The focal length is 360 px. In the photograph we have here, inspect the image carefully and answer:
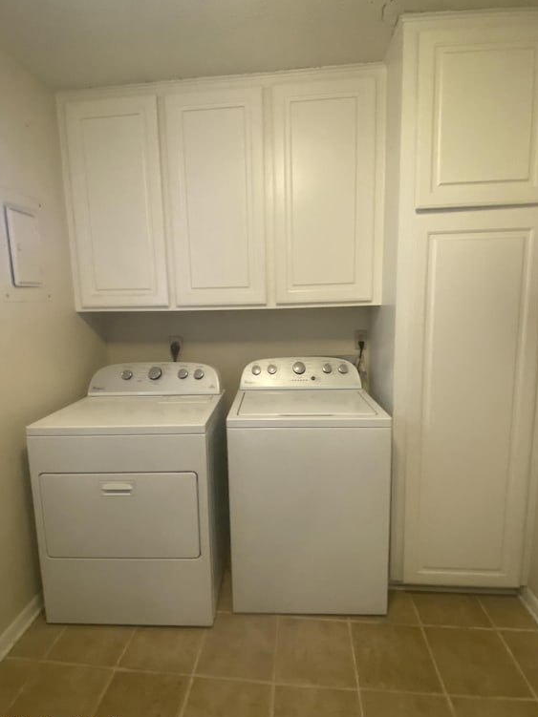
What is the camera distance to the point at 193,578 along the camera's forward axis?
54.8 inches

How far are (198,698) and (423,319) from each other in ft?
5.09

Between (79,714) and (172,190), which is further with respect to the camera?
(172,190)

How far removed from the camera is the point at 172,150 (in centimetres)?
166

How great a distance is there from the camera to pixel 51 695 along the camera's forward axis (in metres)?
1.19

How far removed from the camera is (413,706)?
1.16m

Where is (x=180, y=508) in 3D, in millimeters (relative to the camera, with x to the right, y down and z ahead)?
(-337, 567, 1355)

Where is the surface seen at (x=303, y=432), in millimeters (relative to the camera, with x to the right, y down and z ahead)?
(129, 278, 1365)

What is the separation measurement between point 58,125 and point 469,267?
75.8 inches

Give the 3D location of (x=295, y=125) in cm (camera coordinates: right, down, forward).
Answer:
(12, -103, 160)

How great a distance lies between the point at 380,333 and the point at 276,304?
52cm

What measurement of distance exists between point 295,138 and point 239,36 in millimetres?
415

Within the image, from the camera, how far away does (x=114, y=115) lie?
1.64 meters

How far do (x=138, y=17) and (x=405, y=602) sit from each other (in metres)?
2.51

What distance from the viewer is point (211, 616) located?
1.42 m

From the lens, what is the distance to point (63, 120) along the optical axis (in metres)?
1.67

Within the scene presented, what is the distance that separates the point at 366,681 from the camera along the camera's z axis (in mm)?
1235

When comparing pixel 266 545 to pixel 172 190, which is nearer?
pixel 266 545

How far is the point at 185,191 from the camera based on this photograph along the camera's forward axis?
5.52 feet

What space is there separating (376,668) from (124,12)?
2.45 meters
